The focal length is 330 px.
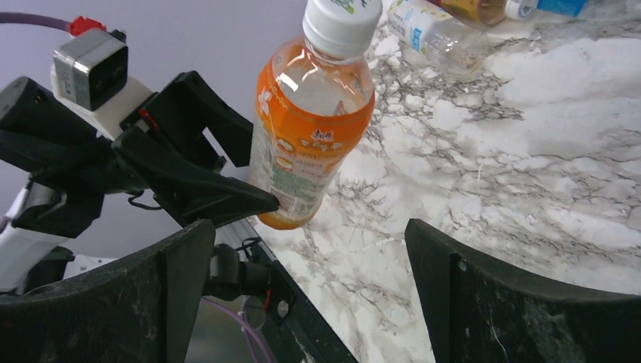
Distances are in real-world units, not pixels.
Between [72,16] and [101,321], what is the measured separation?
2.389ft

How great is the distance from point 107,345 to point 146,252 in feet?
0.105

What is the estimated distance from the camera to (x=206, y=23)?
69.7 cm

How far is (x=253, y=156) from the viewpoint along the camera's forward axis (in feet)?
0.788

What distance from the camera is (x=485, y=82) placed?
0.421 metres

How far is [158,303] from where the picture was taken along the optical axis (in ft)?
0.321

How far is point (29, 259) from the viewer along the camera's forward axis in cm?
38.5

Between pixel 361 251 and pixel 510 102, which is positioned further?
pixel 361 251

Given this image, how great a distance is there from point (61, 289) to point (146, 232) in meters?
0.811

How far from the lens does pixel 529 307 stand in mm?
61

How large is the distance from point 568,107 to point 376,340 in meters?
0.361

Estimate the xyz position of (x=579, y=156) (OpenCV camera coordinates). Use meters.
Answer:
(0.256, -0.028, 0.323)

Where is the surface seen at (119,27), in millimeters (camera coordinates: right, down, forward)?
(-391, -300, 623)

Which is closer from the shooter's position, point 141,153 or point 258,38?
point 141,153

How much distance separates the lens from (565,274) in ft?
1.007

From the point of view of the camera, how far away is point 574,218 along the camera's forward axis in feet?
1.028

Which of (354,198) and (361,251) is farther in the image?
(354,198)

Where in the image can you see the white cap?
(342, 23)
